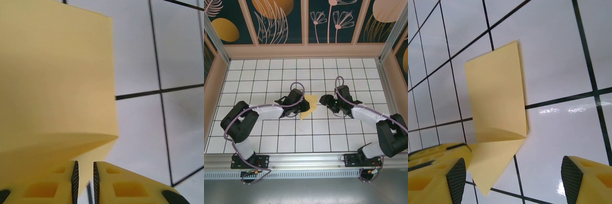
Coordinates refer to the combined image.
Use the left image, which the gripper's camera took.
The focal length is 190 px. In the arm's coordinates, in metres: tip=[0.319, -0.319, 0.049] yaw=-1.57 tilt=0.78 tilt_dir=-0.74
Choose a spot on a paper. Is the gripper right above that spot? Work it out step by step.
Paper: pixel (46, 81)
Where the gripper would land: (52, 156)
Offset right in the image ≈ -0.005 m
Offset up in the image ≈ 0.050 m
Image right, in the arm's axes = (cos(yaw), sin(yaw)) = (cos(-1.57), sin(-1.57)) = (0.001, -1.000)
Image up, in the arm's axes = (-sin(yaw), cos(yaw)) = (1.000, 0.001)
Move = offset right × image right + offset up × image up = -0.005 × (0.001, -1.000) + 0.050 × (1.000, 0.001) = (0.050, 0.005) m
Target = tip + move = (0.319, -0.319) + (0.050, 0.005) = (0.369, -0.314) m
Length of the move = √(0.050² + 0.005²) = 0.050 m
Lined up (within 0.02 m)? 0.050 ≥ 0.02, so no
